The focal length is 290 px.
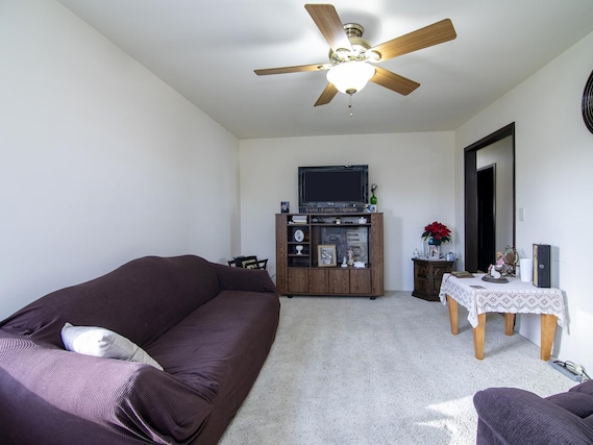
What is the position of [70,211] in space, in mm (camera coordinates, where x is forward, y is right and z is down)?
(1838, -1397, -72)

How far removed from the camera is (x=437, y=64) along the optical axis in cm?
236

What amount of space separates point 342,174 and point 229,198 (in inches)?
69.1

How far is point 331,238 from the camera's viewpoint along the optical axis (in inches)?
179

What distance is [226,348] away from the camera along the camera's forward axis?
67.6 inches

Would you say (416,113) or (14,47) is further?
(416,113)

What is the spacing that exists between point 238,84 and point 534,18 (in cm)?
232

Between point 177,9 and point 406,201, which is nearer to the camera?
point 177,9

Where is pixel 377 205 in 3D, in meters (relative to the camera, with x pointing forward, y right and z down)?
(4.49, 1.30, -0.27)

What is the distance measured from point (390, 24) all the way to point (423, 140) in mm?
2893

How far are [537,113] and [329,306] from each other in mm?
3032

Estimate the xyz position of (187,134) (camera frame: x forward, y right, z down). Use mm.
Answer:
(3199, -1193, -963)

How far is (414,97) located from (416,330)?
2.50m

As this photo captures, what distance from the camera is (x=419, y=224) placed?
4.41 metres

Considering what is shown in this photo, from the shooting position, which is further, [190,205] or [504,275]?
[190,205]

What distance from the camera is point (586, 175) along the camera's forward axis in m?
1.99

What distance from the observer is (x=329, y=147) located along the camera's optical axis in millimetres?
4605

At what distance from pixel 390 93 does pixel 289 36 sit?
1371mm

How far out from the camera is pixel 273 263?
4.81 metres

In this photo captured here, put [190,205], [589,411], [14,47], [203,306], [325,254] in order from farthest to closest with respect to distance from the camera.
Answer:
1. [325,254]
2. [190,205]
3. [203,306]
4. [14,47]
5. [589,411]

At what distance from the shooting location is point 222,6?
174cm

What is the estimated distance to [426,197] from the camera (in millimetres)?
4393

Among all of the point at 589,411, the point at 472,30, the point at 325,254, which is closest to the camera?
the point at 589,411
